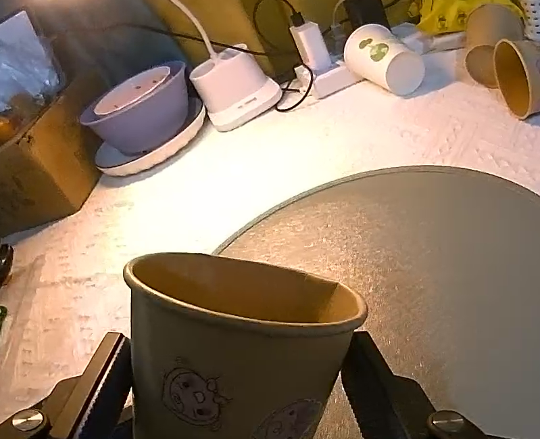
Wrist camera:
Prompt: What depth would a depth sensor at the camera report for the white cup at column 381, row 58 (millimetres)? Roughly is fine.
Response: approx. 418 millimetres

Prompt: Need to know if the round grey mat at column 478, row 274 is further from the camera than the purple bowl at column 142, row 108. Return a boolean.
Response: false

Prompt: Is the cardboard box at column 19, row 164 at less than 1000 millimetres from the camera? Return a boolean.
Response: true

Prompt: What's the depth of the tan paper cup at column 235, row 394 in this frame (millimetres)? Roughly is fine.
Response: approx. 88 millimetres

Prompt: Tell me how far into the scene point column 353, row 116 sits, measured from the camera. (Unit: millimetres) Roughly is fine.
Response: approx. 446 millimetres

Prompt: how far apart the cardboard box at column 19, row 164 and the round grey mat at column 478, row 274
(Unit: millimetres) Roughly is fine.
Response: approx. 527 millimetres

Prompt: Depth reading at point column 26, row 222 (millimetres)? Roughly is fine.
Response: approx. 542 millimetres

